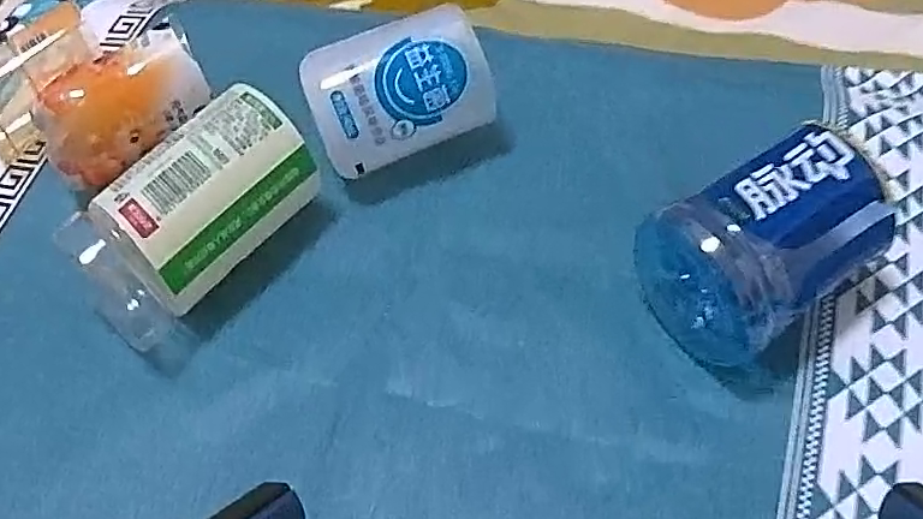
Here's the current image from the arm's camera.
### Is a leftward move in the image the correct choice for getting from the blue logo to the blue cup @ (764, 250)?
no

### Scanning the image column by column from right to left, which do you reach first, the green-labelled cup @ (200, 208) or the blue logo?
the blue logo

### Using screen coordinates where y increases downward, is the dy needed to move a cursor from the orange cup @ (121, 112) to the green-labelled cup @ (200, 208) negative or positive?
positive

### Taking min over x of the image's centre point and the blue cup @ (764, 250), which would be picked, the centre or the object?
the centre

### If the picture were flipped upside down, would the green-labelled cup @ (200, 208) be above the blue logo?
yes

